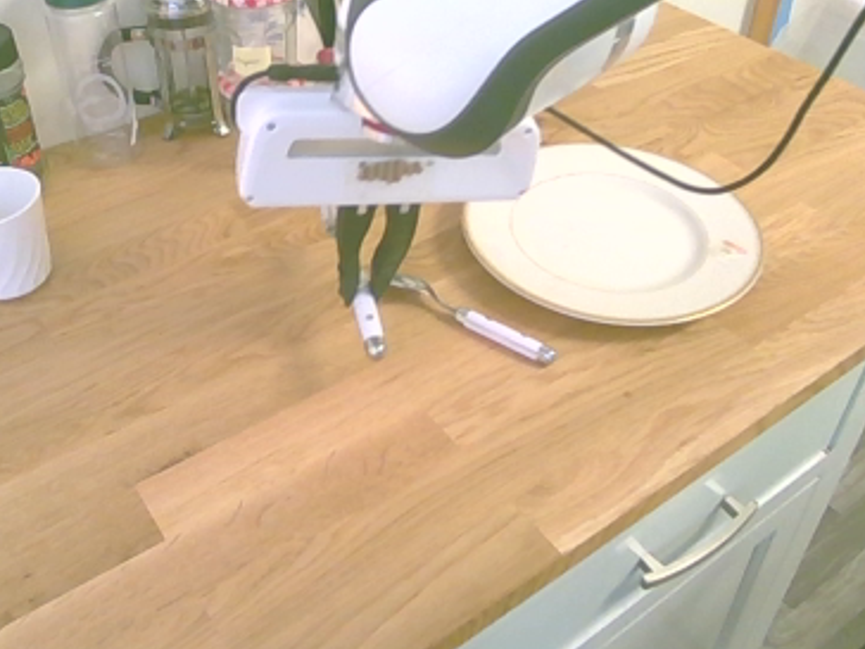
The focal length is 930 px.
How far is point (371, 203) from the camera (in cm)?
62.7
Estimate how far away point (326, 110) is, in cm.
56.9
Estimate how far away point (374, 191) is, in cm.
61.2
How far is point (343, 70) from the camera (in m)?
0.551
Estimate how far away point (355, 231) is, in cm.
64.0
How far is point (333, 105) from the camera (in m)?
0.571
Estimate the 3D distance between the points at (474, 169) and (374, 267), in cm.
11.3
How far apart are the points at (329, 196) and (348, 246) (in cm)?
5.3
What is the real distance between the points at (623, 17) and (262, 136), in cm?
27.1
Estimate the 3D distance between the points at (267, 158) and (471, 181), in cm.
13.9
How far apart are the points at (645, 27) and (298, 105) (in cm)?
20.6
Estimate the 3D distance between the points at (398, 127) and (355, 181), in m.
0.185
